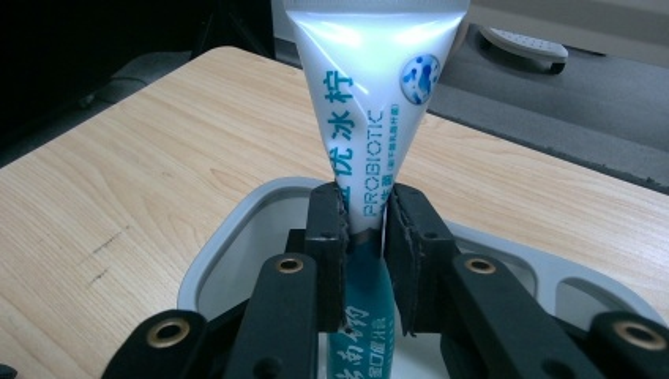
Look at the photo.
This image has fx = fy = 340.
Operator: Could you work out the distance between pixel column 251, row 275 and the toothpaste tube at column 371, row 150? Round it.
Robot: roughly 10 cm
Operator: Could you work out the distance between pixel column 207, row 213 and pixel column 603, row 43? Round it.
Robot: roughly 124 cm
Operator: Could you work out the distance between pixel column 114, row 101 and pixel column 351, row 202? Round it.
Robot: roughly 164 cm
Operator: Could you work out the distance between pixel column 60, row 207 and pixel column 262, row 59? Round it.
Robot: roughly 27 cm
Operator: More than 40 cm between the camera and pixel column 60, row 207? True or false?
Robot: false
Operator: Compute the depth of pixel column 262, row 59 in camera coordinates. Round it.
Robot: roughly 43 cm
